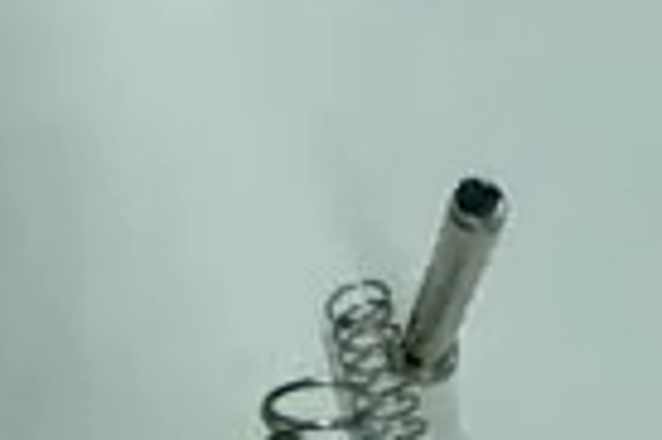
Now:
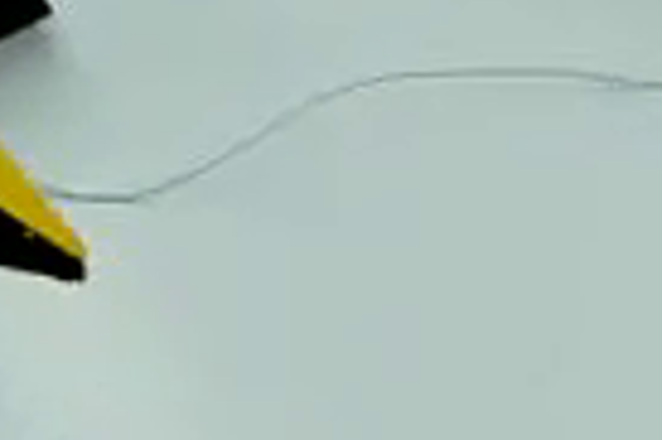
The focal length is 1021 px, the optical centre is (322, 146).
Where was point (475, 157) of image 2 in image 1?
out of view
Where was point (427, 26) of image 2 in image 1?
out of view
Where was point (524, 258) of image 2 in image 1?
out of view
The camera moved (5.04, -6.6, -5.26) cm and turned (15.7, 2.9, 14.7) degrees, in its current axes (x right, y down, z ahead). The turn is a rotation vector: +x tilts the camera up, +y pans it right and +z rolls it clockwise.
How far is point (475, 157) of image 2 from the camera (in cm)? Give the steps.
In image 1: out of view, so can't triangulate
Depth by eye ≈ 53.7 cm
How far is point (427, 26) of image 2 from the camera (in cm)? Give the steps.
In image 1: out of view, so can't triangulate
Depth by eye ≈ 67.8 cm
